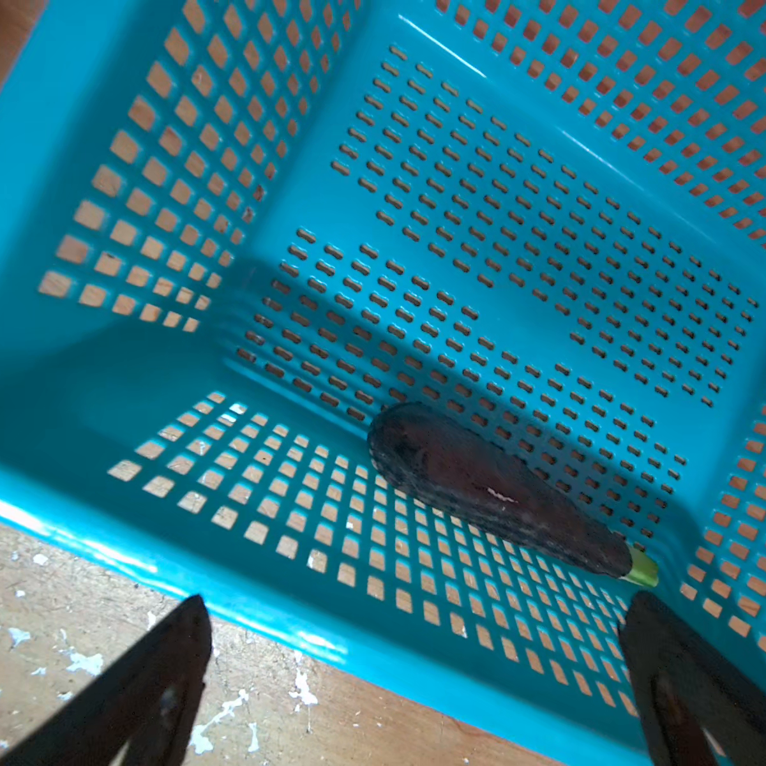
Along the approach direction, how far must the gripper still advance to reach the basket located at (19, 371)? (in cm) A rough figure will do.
Roughly 5 cm ahead of the tips.
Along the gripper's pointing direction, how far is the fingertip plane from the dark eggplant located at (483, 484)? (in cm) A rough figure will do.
About 9 cm along the axis.
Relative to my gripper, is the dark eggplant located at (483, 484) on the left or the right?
Looks like right.
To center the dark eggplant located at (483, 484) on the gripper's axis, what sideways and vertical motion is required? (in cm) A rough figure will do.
It's 3 cm to the right and 5 cm down.
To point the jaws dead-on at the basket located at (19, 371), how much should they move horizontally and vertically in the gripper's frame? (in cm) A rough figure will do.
To line the gripper up with the basket located at (19, 371) in its own frame, it should move 11 cm to the left and 3 cm up.
